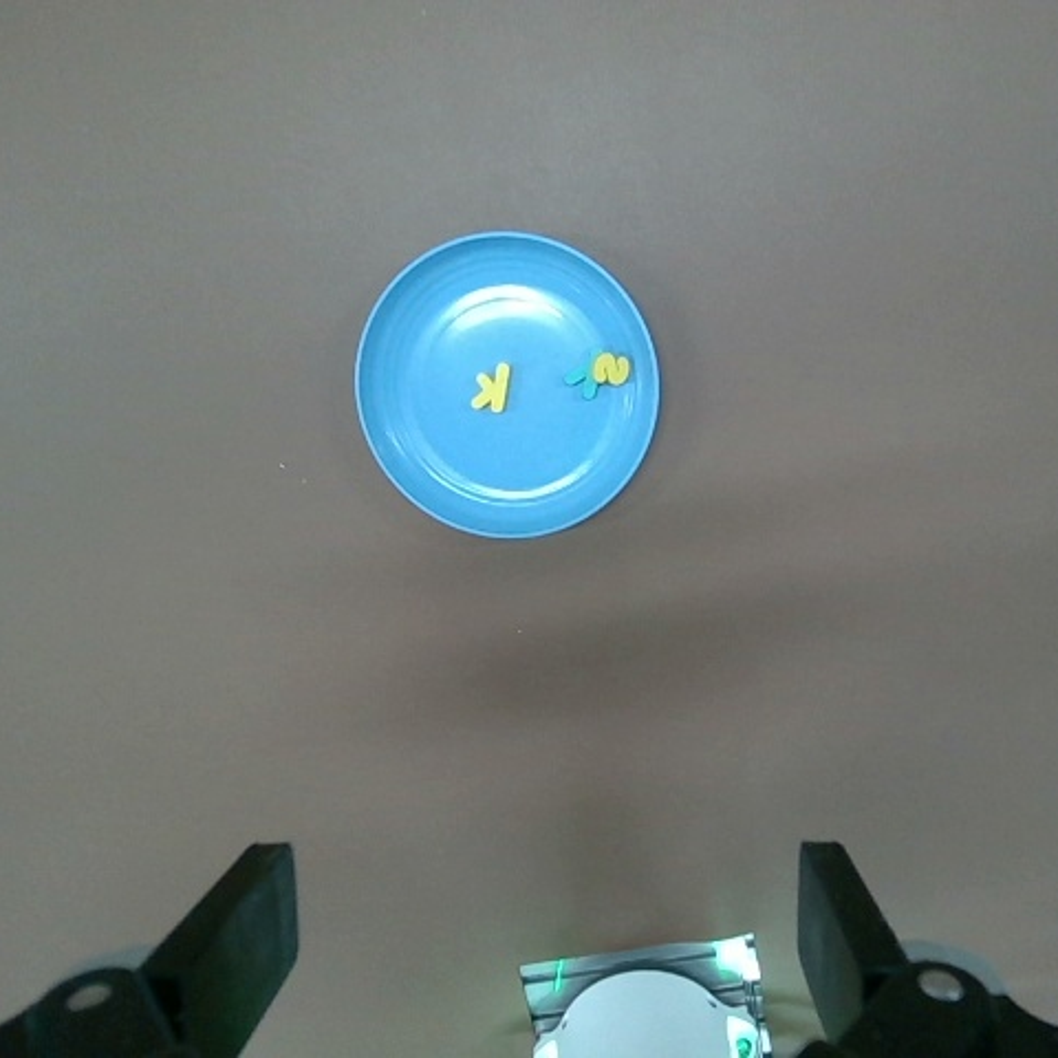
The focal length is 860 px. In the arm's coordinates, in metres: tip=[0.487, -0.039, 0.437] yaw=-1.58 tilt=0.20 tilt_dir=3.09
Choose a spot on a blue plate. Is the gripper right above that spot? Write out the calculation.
Blue plate: pixel (446, 463)
Where the gripper would land: (593, 446)
Gap right in the image ~ -0.101 m
Gap up in the image ~ -0.010 m
Image right, in the arm's axes = (cos(yaw), sin(yaw)) = (cos(-1.58), sin(-1.58)) = (-0.009, -1.000)
Image up, in the arm's axes = (-sin(yaw), cos(yaw)) = (1.000, -0.009)
Move = gap right * image right + gap up * image up = -0.101 * (-0.009, -1.000) + (-0.010) * (1.000, -0.009) = (-0.009, 0.101) m
Target = tip + move = (0.487, -0.039) + (-0.009, 0.101) = (0.478, 0.062) m
Length of the move = sqrt((-0.009)**2 + 0.101**2) = 0.101 m
Lined up (within 0.02 m)? 0.101 >= 0.02, so no
